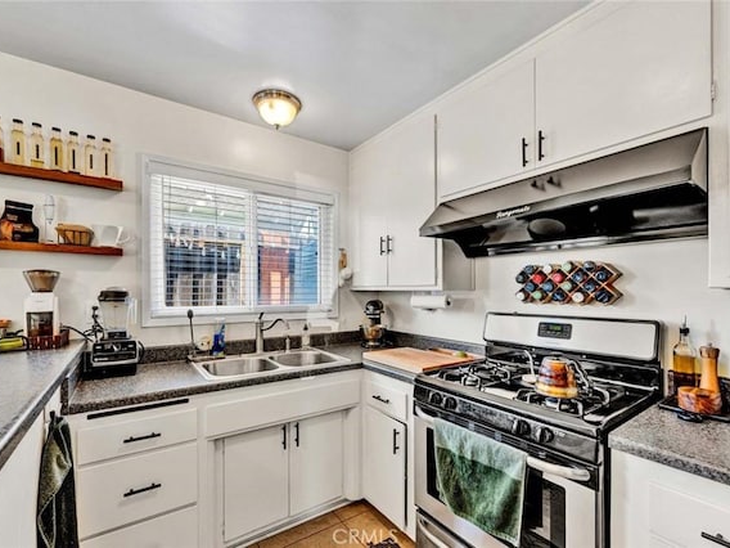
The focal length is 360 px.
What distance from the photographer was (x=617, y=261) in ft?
5.54

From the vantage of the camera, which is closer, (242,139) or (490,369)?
(490,369)

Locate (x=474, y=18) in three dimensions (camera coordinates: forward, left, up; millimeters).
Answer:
(1564, -467, 1092)

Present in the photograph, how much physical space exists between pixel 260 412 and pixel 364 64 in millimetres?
1873

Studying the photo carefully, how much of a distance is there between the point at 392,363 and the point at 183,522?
4.10 ft

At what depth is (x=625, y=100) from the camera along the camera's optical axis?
1.42 m

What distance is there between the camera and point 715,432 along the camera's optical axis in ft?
3.70

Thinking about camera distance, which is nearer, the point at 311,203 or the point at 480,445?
the point at 480,445

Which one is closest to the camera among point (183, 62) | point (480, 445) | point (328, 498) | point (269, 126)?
point (480, 445)

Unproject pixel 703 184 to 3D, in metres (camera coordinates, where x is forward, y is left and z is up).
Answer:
(1.23, -1.11, 0.29)

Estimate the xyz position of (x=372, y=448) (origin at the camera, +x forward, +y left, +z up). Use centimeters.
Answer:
(215, -4, -104)

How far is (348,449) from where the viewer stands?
2.20 meters

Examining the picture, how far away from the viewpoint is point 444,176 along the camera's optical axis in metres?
2.14

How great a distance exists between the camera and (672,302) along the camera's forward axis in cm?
153

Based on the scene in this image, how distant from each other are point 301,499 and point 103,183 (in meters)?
2.09

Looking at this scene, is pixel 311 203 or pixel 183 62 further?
pixel 311 203

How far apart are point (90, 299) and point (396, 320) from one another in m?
2.02

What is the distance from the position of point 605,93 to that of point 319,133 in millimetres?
1776

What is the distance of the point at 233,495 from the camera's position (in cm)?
183

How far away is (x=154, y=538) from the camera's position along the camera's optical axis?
1.55 meters

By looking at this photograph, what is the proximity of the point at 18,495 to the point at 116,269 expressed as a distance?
1403 mm

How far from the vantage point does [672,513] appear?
1022mm

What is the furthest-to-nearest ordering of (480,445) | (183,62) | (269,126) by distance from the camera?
(269,126)
(183,62)
(480,445)
